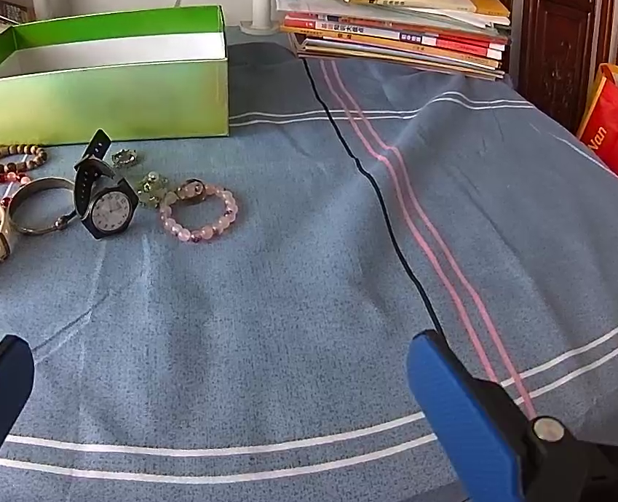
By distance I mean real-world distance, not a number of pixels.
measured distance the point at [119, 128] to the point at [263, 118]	14 centimetres
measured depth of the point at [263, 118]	41 centimetres
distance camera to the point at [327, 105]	45 centimetres
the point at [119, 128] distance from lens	35 centimetres
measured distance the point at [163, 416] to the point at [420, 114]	37 centimetres
